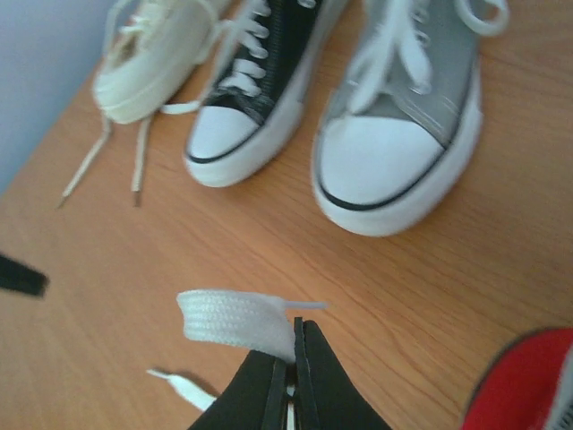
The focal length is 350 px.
- Which is the more faraway one, the red canvas sneaker at x=528, y=385 or the spot at pixel x=133, y=243?
[1] the spot at pixel x=133, y=243
[2] the red canvas sneaker at x=528, y=385
- 1
- Work out how far the spot at pixel x=45, y=152 is from the cream canvas high-top at x=152, y=62.
[1] 26.9 centimeters
[2] 45.1 centimeters
- 1
- Distance, the red canvas sneaker at x=528, y=385 to the spot at pixel x=133, y=243?
[1] 30.3 centimeters
[2] 14.4 centimeters
- 1
- The spot at pixel x=362, y=331 and the spot at pixel x=49, y=250: which of them is farther from the lens?
[1] the spot at pixel x=362, y=331
[2] the spot at pixel x=49, y=250
- 2
